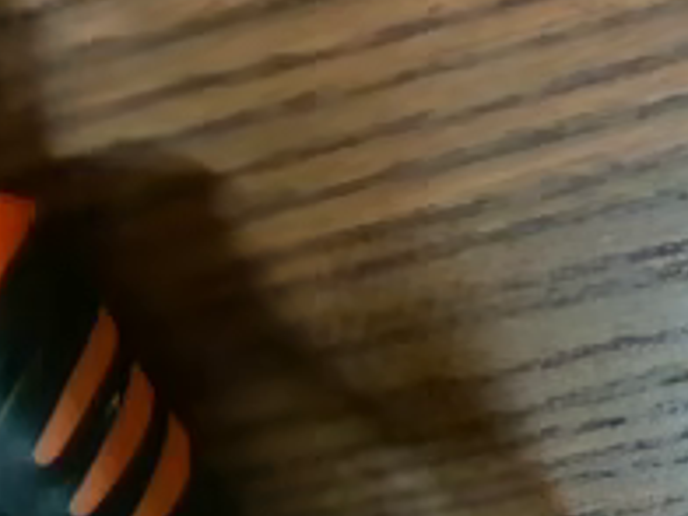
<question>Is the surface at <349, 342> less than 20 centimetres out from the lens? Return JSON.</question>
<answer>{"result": true}</answer>
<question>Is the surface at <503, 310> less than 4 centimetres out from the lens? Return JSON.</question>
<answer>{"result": false}</answer>
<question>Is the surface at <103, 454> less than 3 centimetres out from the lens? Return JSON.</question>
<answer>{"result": false}</answer>
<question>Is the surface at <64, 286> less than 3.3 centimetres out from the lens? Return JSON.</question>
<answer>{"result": false}</answer>
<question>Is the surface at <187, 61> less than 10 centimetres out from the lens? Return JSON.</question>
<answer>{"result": true}</answer>
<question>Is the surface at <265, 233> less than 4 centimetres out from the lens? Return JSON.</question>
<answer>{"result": false}</answer>
